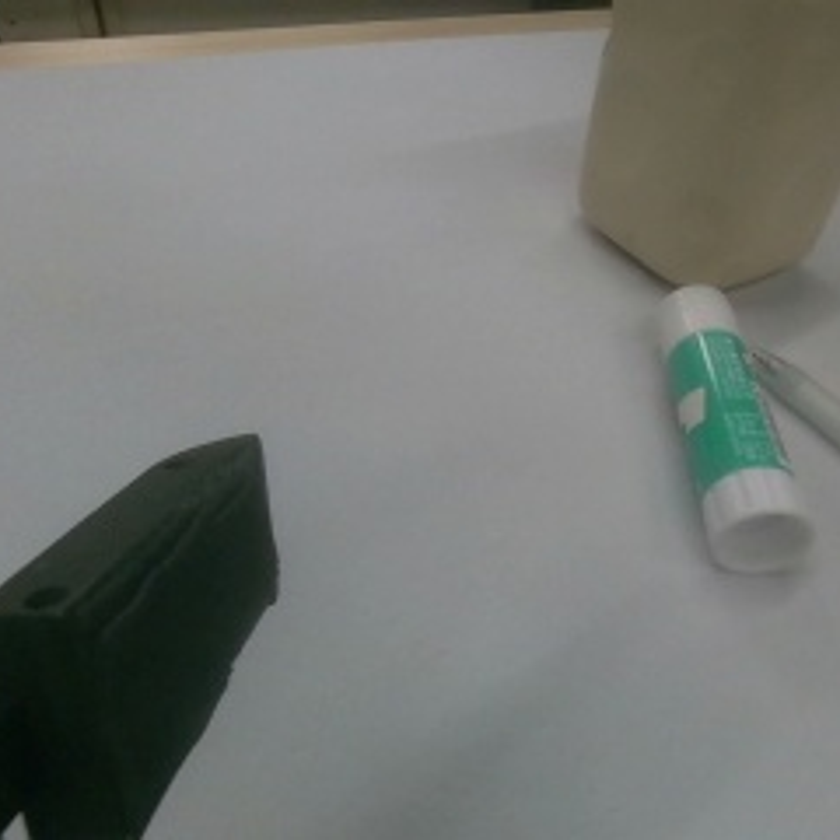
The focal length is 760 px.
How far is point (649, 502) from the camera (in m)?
0.21
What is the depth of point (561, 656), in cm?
17.2
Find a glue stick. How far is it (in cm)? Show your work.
Position in the image: (757, 530)
Endpoints: (686, 441), (768, 420)
Span in pixels = sqrt((768 - 686)^2 + (441 - 420)^2) = 85 px
Real span: about 2.2 cm
Depth = focal length * real span / span in pixels = 760 * 2.2 / 85 = 19.7 cm
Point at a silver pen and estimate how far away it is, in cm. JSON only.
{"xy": [831, 414], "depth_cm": 23.4}
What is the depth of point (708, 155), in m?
0.25
